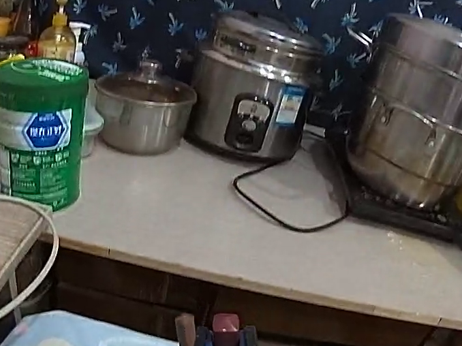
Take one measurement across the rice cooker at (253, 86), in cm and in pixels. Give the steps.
True size ≈ 22.6 cm
Edges: (194, 72), (311, 100)
Size in the image = √((311 - 194)² + (100 - 72)²) = 120 px
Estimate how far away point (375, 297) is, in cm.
55.7
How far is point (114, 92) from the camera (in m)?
0.67
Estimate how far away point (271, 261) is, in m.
0.57
